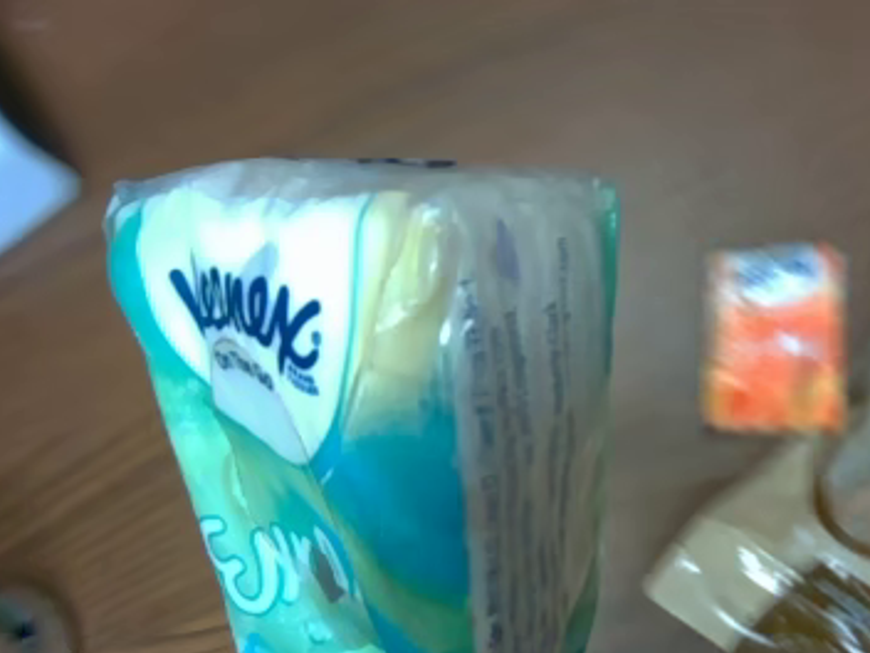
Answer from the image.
the orange packet @ [774, 285] longest visible dimension: 7.3 cm
the orange packet @ [774, 285] physical width: 5.0 cm
the orange packet @ [774, 285] depth value: 32.3 cm
the teal packet @ [367, 300] camera distance: 6.0 cm
